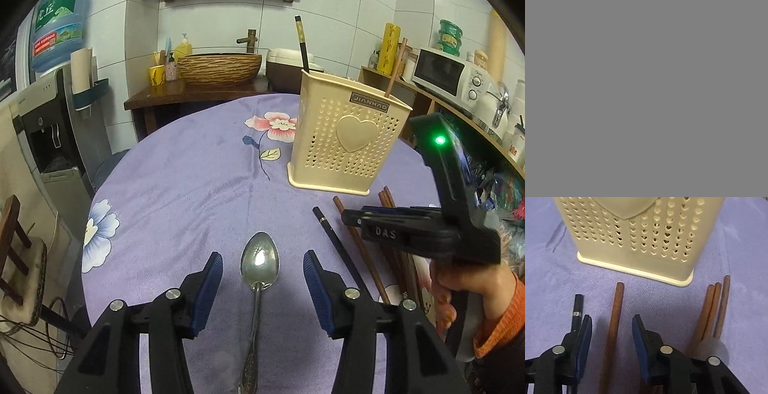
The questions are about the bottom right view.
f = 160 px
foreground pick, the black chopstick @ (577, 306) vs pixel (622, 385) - Pixel (622, 385)
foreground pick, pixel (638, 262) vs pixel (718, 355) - Pixel (718, 355)
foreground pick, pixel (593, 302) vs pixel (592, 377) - Pixel (592, 377)
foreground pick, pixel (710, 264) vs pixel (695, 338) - Pixel (695, 338)
